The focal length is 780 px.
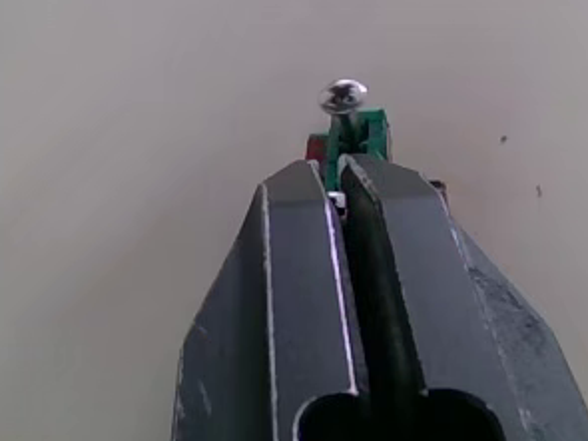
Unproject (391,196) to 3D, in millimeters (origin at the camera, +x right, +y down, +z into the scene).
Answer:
(10, -2, 79)

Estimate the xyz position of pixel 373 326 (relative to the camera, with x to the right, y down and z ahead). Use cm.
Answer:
(0.7, 0.9, 7.0)

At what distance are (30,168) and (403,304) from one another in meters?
0.085

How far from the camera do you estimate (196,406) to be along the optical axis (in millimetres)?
64

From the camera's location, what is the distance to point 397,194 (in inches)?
3.15

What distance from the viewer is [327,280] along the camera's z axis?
0.229 feet

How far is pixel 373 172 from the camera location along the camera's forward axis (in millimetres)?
86

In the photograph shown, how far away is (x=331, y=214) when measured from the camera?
7.9 cm

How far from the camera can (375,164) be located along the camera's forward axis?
0.289 ft

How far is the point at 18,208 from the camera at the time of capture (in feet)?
0.415

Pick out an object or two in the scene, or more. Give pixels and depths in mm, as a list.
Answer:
- small upright screw [343, 98]: 105 mm

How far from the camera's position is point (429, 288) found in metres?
0.069
